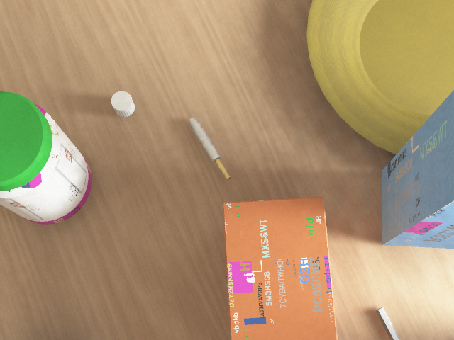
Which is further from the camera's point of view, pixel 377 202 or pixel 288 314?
pixel 377 202

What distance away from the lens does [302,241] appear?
402 mm

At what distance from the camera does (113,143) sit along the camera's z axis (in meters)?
0.498

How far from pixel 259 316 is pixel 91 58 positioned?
0.254 meters

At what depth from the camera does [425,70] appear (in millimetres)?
507

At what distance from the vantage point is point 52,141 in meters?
0.388

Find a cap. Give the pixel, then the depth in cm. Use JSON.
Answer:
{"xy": [123, 103], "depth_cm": 49.0}

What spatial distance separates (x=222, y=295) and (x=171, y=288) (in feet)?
0.124

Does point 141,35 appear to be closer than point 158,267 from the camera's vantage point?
No

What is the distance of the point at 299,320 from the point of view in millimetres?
390

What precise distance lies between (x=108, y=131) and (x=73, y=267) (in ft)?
0.353

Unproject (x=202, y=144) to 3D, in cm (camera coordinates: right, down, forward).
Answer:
(-1.9, -1.9, 49.1)

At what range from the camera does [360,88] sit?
49.8cm

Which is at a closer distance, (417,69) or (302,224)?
(302,224)

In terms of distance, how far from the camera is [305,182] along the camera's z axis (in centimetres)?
48.9

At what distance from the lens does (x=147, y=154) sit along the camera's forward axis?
19.52 inches

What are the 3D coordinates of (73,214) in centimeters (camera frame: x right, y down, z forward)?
(-11.4, 3.3, 47.7)

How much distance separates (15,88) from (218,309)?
0.776 feet
